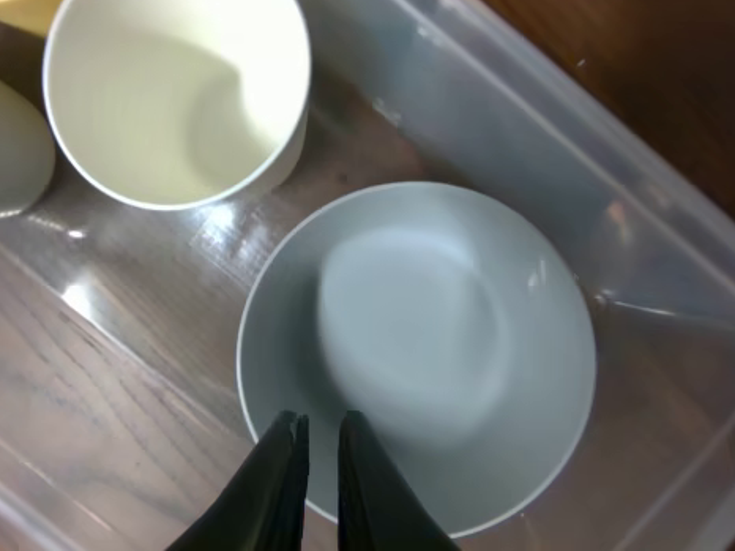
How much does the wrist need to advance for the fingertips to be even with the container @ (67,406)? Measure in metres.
0.120
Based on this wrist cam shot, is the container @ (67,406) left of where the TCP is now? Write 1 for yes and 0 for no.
1
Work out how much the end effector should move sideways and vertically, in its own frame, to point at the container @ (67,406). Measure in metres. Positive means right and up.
-0.120, -0.091
